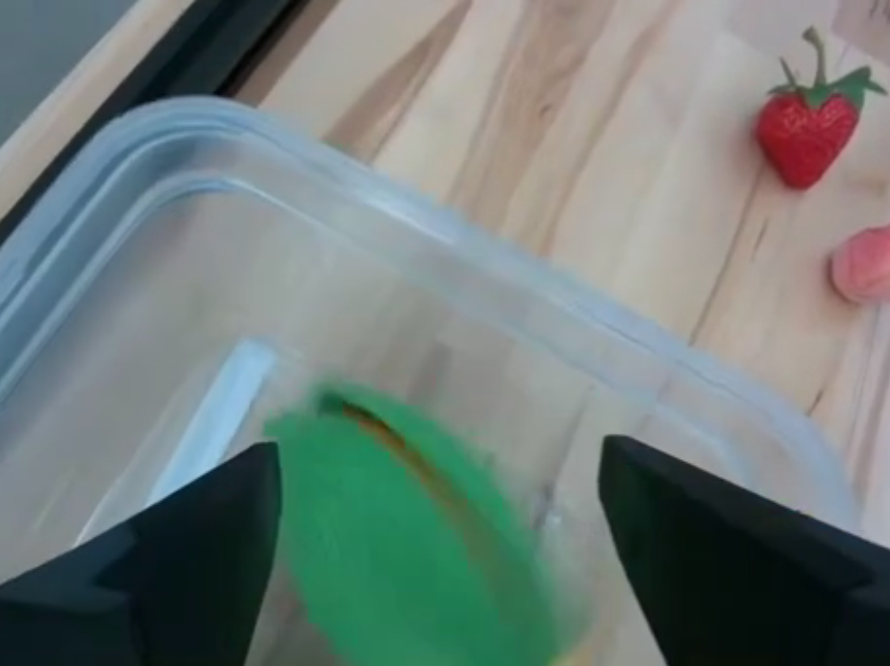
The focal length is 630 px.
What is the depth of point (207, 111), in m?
0.124
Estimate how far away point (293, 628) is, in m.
0.164
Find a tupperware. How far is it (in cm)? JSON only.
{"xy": [224, 269], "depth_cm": 18.8}
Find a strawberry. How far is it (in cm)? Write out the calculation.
Position in the image: (809, 115)
Edge pixels: (777, 88), (847, 140)
Size in pixels = sqrt((847 - 777)^2 + (140 - 88)^2) = 87 px
Actual size: about 3.1 cm
Depth = focal length * actual size / size in pixels = 630 * 3.1 / 87 = 22.4 cm
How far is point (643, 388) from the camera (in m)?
0.140
